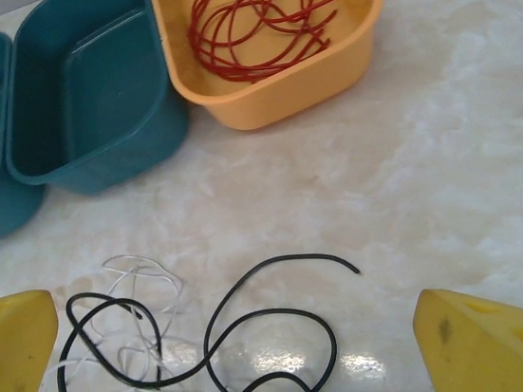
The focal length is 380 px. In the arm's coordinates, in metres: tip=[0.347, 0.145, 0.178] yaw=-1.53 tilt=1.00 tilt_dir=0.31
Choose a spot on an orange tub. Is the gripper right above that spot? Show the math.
Orange tub: at (290, 78)
Spot straight below the gripper: (337, 342)
Error right in the picture ≈ -0.001 m
Error up in the picture ≈ 0.159 m
Picture right, in the arm's axes = (cos(yaw), sin(yaw)) = (cos(-1.53), sin(-1.53)) = (0.041, -0.999)
Picture up, in the arm's axes = (-sin(yaw), cos(yaw)) = (0.999, 0.041)
Move = error right × picture right + error up × picture up = -0.001 × (0.041, -0.999) + 0.159 × (0.999, 0.041) = (0.159, 0.008) m
Target = tip + move = (0.347, 0.145) + (0.159, 0.008) = (0.506, 0.153) m
Length of the move = √(0.159² + 0.008²) = 0.159 m
Lined up (within 0.02 m)? 0.159 ≥ 0.02, so no
